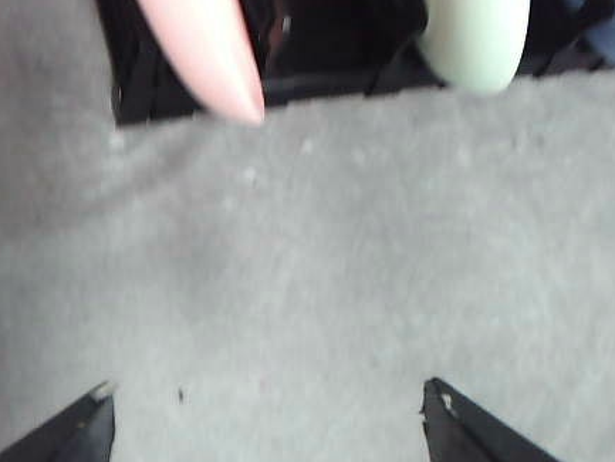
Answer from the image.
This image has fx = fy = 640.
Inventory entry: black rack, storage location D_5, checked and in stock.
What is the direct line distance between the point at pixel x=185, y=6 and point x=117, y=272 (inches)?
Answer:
5.7 inches
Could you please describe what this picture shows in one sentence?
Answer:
A slightly blurry view from above shows a speckled grey surface with a black rack or tray along the top edge, a rounded pink object and a pale green one at it, and two dark gripper fingertips at the bottom corners.
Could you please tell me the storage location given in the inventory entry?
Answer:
D_5
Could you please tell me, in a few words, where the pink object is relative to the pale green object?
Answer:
To the left of it
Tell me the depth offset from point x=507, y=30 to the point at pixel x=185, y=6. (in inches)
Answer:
-2.5 inches
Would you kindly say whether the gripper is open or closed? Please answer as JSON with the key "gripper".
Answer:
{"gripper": "open"}
